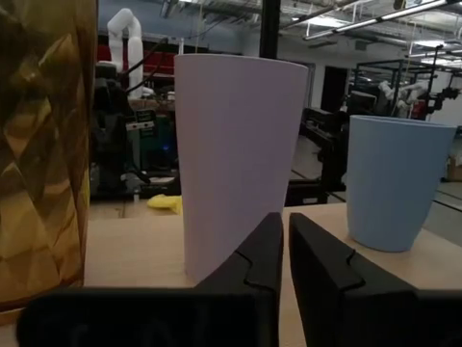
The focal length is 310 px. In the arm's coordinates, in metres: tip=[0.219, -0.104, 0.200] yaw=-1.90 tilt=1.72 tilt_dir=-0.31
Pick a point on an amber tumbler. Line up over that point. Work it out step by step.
Amber tumbler: pixel (23, 40)
Going straight down, the gripper lands: below the picture
Gap right in the picture ≈ -0.118 m
Gap up in the picture ≈ 0.036 m
Picture right, in the arm's axes = (cos(yaw), sin(yaw)) = (cos(-1.90), sin(-1.90)) = (-0.323, -0.946)
Picture up, in the arm's axes = (-sin(yaw), cos(yaw)) = (0.946, -0.323)
Move = gap right × picture right + gap up × picture up = -0.118 × (-0.323, -0.946) + 0.036 × (0.946, -0.323) = (0.072, 0.100) m
Target = tip + move = (0.219, -0.104) + (0.072, 0.100) = (0.291, -0.004) m
Distance to move = √(0.072² + 0.100²) = 0.123 m
Lined up already (within 0.02 m)? 0.123 ≥ 0.02, so no
